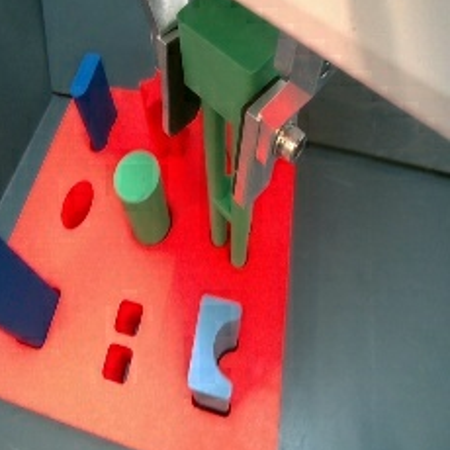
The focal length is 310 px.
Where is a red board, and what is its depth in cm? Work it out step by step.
Position in the image: (96, 265)
Endpoints: (17, 225), (281, 327)
Size in pixels = √((281 − 17)² + (327 − 225)²) = 283 px
Physical size ≈ 22.6 cm
Depth = focal length × physical size ÷ size in pixels = 310 × 22.6 ÷ 283 = 24.8 cm
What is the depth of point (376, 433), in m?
0.229
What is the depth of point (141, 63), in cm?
35.7
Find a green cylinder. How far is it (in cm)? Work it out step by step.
Position in the image: (137, 177)
Endpoints: (121, 202), (163, 193)
Size in pixels = √((163 − 121)² + (202 − 193)²) = 43 px
Physical size ≈ 3.0 cm
Depth = focal length × physical size ÷ size in pixels = 310 × 3.0 ÷ 43 = 21.6 cm
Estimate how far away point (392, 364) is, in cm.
24.6
